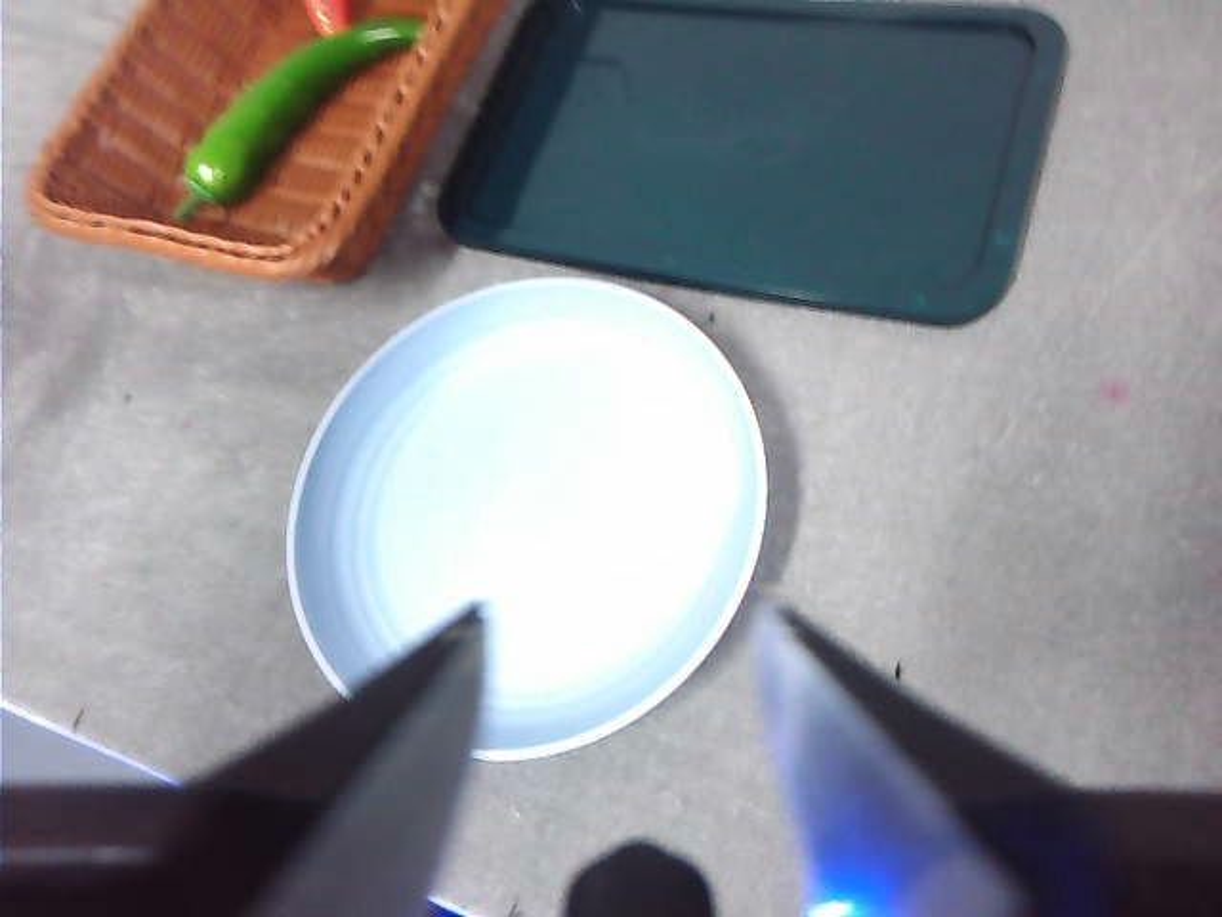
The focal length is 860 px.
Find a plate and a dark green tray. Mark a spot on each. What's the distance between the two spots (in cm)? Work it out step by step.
Plate: pixel (541, 457), depth ≈ 37.5 cm
Dark green tray: pixel (812, 153), depth ≈ 39.0 cm
Difference across the image ≈ 18.3 cm
Depth difference = 39.0 − 37.5 = 1.5 cm
Total distance = √(difference across the image² + depth difference²) = √(18.3² + 1.5²) = 18.4 cm
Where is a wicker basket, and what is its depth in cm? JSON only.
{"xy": [104, 182], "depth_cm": 45.0}
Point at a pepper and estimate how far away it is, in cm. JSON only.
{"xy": [277, 104], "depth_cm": 45.1}
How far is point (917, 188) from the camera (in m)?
0.370
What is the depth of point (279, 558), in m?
0.389
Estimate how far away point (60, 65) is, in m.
0.564
